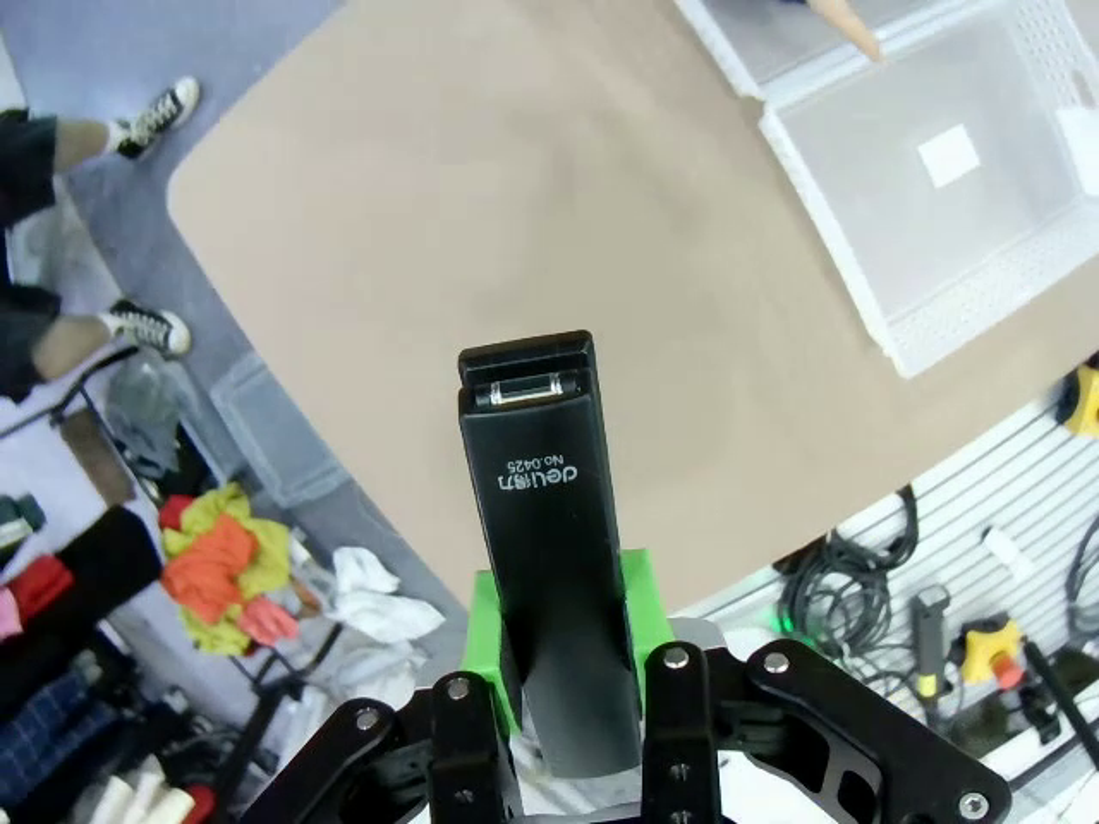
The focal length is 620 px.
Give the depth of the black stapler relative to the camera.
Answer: Around 12.8 centimeters.
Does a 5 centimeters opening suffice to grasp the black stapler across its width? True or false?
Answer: True
